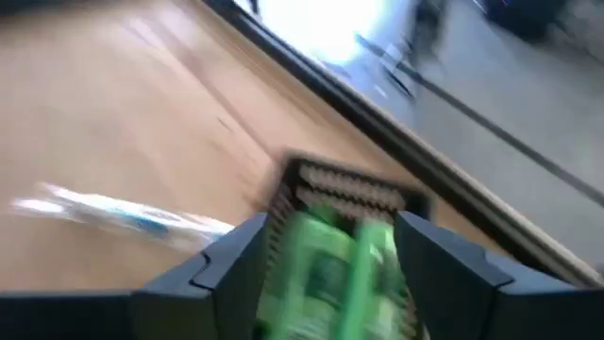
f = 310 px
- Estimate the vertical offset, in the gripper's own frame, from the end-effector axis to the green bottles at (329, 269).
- Down by 6.4 centimeters.
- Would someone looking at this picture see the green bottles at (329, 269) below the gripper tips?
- Yes.
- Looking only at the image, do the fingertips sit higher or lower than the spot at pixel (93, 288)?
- Higher.
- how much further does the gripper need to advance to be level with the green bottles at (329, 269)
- 5.3 centimeters.
